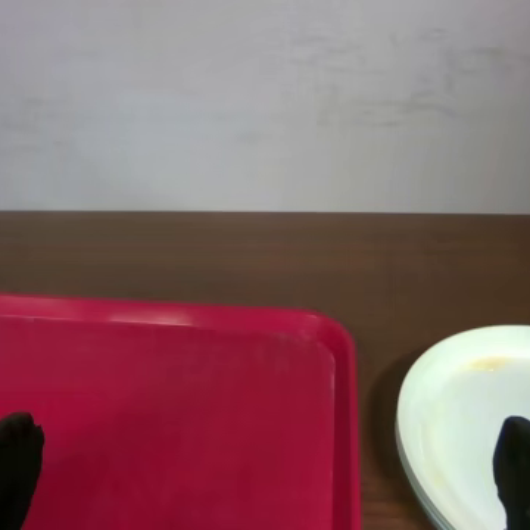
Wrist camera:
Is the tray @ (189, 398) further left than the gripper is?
Yep.

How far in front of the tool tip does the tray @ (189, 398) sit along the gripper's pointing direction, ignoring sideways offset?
19.4 centimetres.

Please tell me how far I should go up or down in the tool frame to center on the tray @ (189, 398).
Down 15.4 centimetres.

